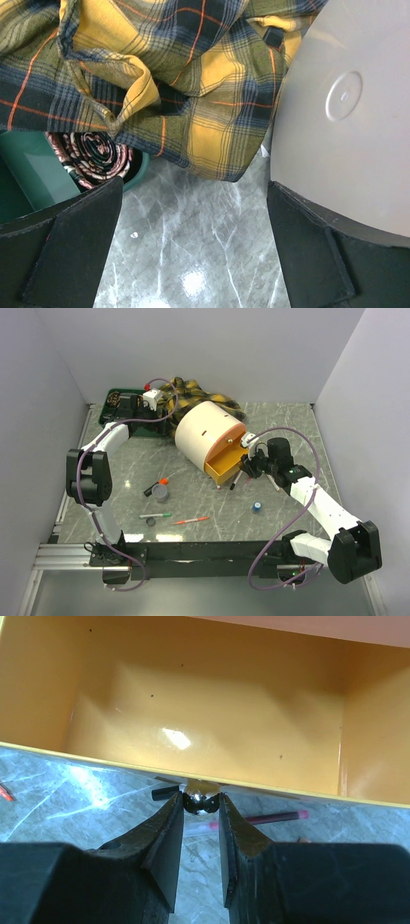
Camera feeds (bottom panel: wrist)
Prompt: The red pen near (x=268, y=818) — depth?
Response: 28.1 cm.

Prompt: Could you estimate how far the spot at pixel (x=41, y=785) is from the camera?
Response: Close to 27.2 cm.

Prompt: What is the distance between the camera and the spot at pixel (x=46, y=805)?
Response: Approximately 27.0 cm.

